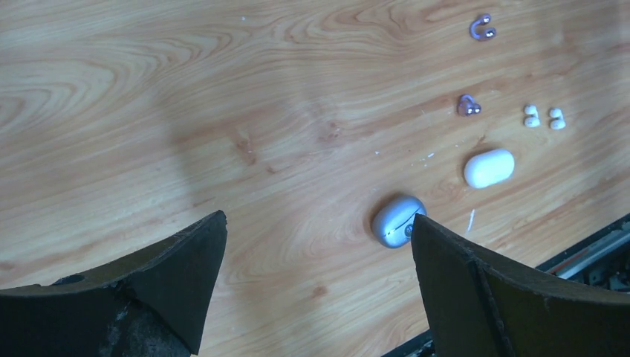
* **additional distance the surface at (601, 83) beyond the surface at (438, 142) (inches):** 3
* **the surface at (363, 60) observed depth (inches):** 13
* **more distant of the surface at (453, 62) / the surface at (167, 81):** surface at (453, 62)
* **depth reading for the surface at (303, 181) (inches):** 13
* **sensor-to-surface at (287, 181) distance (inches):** 13
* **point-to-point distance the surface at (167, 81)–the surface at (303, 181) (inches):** 6
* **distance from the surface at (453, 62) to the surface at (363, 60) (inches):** 5
